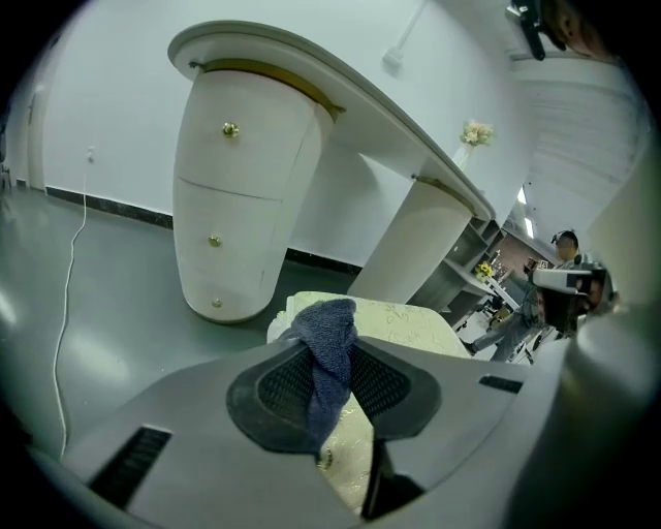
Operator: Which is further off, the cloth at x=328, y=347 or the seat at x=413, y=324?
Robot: seat
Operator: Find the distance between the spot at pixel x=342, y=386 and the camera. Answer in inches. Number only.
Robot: 3.3
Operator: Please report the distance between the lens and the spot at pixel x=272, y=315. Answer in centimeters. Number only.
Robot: 62.9
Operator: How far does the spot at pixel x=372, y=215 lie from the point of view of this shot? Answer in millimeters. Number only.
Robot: 924
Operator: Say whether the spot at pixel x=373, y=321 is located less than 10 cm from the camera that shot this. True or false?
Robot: False.
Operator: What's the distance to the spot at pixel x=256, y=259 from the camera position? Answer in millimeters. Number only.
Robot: 400
